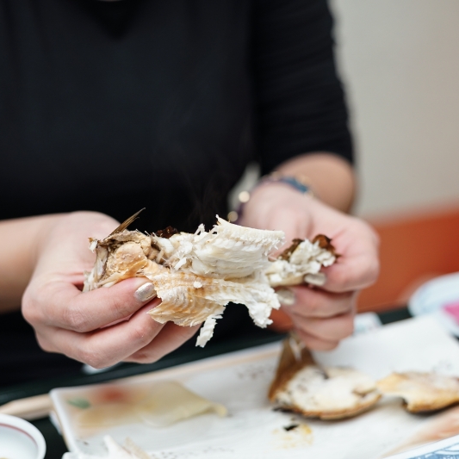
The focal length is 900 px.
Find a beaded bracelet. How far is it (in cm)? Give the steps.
Location: (269, 179)
Opposite edges: (227, 213), (304, 178)
Apparent size = sqrt((304 - 227)^2 + (213 - 178)^2) = 85 px
Physical size ≈ 6.5 cm
Depth = focal length * physical size / apparent size = 900 * 6.5 / 85 = 68.8 cm
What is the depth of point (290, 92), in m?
0.78
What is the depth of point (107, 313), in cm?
49.5
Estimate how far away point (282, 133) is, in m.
0.80
